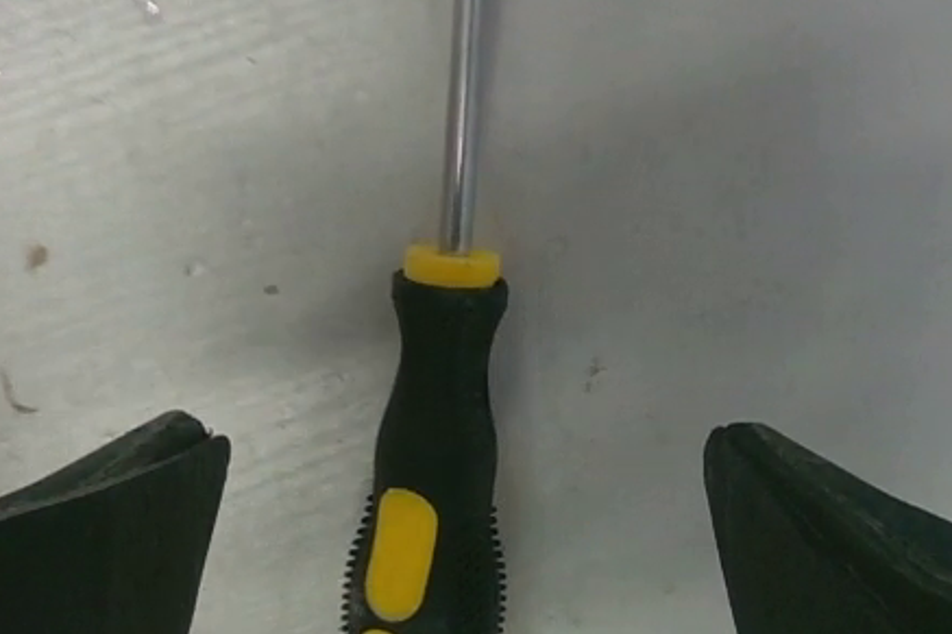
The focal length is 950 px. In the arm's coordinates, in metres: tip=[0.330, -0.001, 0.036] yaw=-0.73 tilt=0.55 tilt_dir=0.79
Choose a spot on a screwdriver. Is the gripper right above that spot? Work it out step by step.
Screwdriver: at (434, 532)
Going straight down, the gripper lands at: (458, 394)
Offset right in the picture ≈ -0.004 m
Offset up in the picture ≈ -0.024 m
Picture right, in the arm's axes = (cos(yaw), sin(yaw)) = (cos(-0.73), sin(-0.73)) = (0.745, -0.667)
Picture up, in the arm's axes = (-sin(yaw), cos(yaw)) = (0.667, 0.745)
Move = offset right · picture right + offset up · picture up = -0.004 · (0.745, -0.667) + (-0.024) · (0.667, 0.745) = (-0.019, -0.015) m
Target = tip + move = (0.330, -0.001) + (-0.019, -0.015) = (0.311, -0.016) m
Distance to move = √((-0.019)² + (-0.015)²) = 0.024 m
Lined up (within 0.02 m)? 0.024 ≥ 0.02, so no
